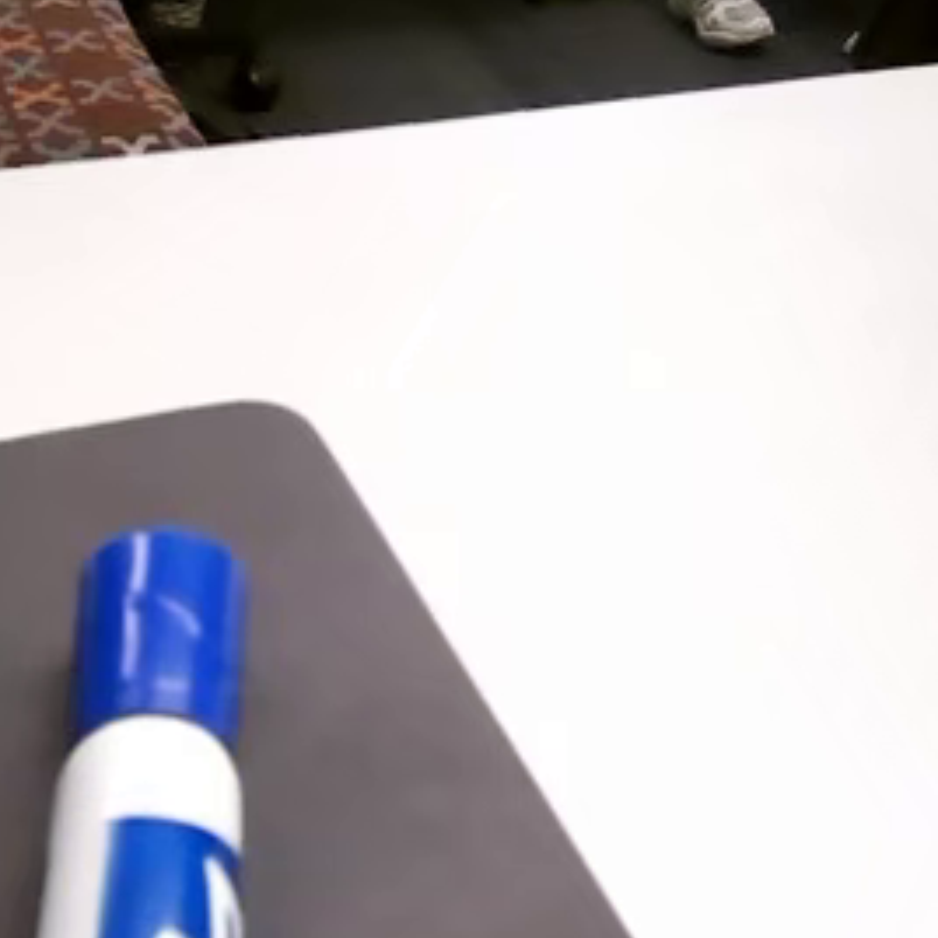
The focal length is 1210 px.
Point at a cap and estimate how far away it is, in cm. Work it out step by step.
Location: (166, 593)
Edges: (79, 631), (243, 638)
Apparent span = √((243 - 79)² + (638 - 631)²) = 164 px
Physical span ≈ 1.6 cm
Depth = focal length × physical span / apparent span = 1210 × 1.6 / 164 = 11.8 cm
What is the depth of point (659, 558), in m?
0.153
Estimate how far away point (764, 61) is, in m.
2.075
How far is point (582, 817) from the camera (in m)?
0.126
